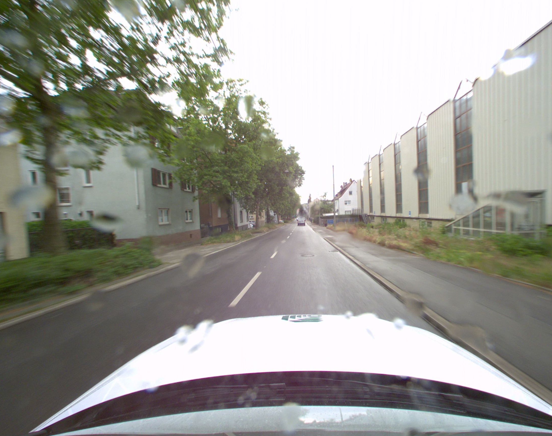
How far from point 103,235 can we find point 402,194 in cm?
2730

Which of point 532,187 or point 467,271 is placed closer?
point 467,271

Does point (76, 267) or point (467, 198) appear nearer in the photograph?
point (76, 267)

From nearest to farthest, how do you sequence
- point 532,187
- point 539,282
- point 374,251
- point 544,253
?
point 539,282
point 544,253
point 374,251
point 532,187

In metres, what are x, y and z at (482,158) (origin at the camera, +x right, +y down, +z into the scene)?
(13.08, -3.76, 14.46)

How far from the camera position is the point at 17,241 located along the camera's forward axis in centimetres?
1139

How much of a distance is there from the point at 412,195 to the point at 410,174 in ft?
7.24

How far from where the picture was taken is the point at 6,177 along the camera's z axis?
11.1m

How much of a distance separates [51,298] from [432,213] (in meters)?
23.9

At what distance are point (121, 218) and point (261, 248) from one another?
38.5 ft

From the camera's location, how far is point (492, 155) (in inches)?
535

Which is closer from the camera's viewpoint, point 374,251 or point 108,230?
point 374,251

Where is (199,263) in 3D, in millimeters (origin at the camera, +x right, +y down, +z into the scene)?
(-2951, 1778, 10038)

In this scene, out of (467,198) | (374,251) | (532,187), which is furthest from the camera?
(467,198)

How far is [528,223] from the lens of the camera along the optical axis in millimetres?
9320

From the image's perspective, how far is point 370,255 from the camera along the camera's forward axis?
9.59 metres

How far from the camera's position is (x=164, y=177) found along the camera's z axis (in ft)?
74.6

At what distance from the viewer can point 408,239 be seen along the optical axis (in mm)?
11819

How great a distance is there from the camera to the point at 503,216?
970 cm

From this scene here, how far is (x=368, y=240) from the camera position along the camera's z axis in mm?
15424

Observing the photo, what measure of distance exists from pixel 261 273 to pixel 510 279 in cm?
601

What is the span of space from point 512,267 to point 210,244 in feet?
55.8

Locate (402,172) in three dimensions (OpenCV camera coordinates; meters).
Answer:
(14.50, -5.15, 26.78)
